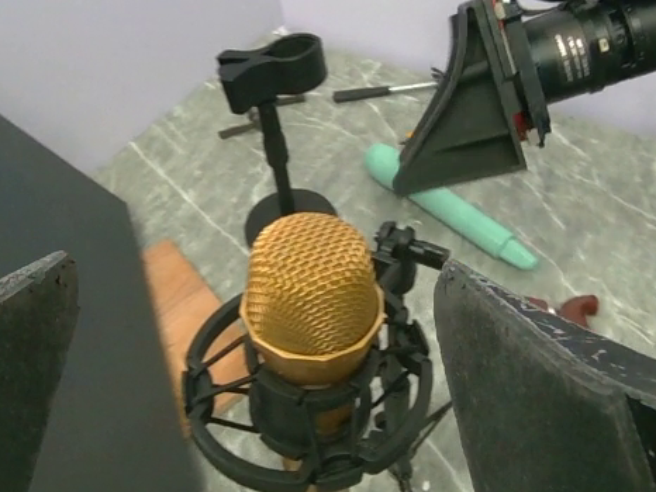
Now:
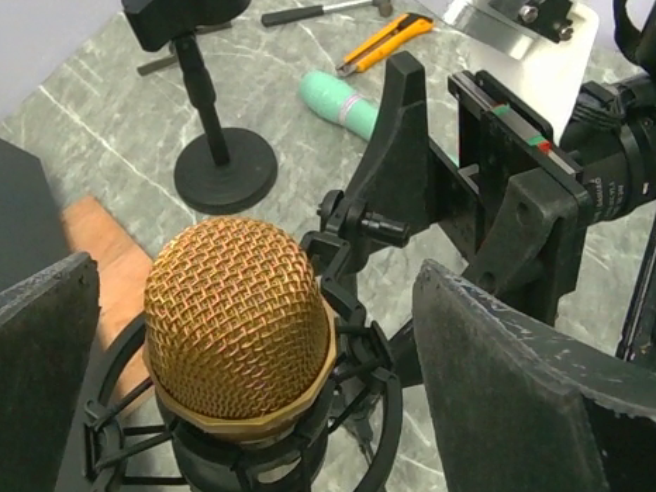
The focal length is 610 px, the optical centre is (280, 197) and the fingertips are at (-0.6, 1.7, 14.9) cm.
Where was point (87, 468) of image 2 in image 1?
[186, 406]
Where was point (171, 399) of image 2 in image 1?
[260, 339]
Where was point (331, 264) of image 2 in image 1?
[383, 277]
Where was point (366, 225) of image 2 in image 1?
[413, 250]
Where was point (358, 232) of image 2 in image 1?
[406, 255]
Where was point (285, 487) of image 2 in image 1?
[336, 439]
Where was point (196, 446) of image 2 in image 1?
[272, 383]
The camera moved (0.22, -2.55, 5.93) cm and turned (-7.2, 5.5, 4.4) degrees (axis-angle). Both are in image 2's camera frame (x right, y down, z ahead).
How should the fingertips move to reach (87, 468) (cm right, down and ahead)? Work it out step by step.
Match in image 1: (186, 406)
Lens distortion: small
Without the rotation = (186, 406) rotated by (7.2, -5.5, -4.4) degrees = (143, 335)
Parallax in y = 335 - 468 = -133 px
Pixels from centre = 335 - 197 = 138 px
Depth = (focal length * move down - pixels from centre * move ahead) / parallax = (610 * (-2.55) - 138 * 5.93) / (-133) = (-1555.5 - 818.34) / (-133) = -2373.84 / (-133) = 17.8 cm
Right of the camera = (x - centre x) * depth / focal length = (87 - 280) * 17.8 / 610 = -5.6 cm
Down from the camera = (y - centre y) * depth / focal length = (468 - 197) * 17.8 / 610 = 7.9 cm
From the fingertips = (right, down, depth) - fingertips = (-5.6, 7.9, 17.8) - (-0.6, 1.7, 14.9) = (-5.0, 6.2, 2.9) cm
If I closed now, would that point be between the fingertips? no
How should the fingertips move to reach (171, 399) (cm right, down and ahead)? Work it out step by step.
Match in image 1: (260, 339)
Lens distortion: small
Without the rotation = (260, 339) rotated by (7.2, -5.5, -4.4) degrees = (210, 264)
Parallax in y = 264 - 399 = -135 px
Pixels from centre = 264 - 197 = 67 px
Depth = (focal length * move down - pixels from centre * move ahead) / parallax = (610 * (-2.55) - 67 * 5.93) / (-135) = (-1555.5 - 397.31) / (-135) = -1952.81 / (-135) = 14.5 cm
Right of the camera = (x - centre x) * depth / focal length = (171 - 280) * 14.5 / 610 = -2.6 cm
Down from the camera = (y - centre y) * depth / focal length = (399 - 197) * 14.5 / 610 = 4.8 cm
From the fingertips = (right, down, depth) - fingertips = (-2.6, 4.8, 14.5) - (-0.6, 1.7, 14.9) = (-2.0, 3.1, -0.4) cm
If I closed now, would that point be between the fingertips? maybe
